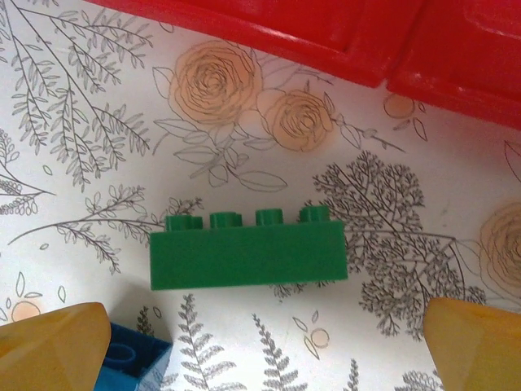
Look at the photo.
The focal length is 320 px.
Q: With a left-right mirroring error, which side of the gripper would the blue block near (136, 360) show up on in the camera image, right or left?
A: right
Q: If this photo were flipped top-to-bottom, would the blue block near (136, 360) appear to the left or right of the green lego near (230, 254)?
A: left
Q: If detections are sorted by top-left-origin y in descending order, which comes first, the blue block near (136, 360) or the green lego near (230, 254)?
A: the blue block
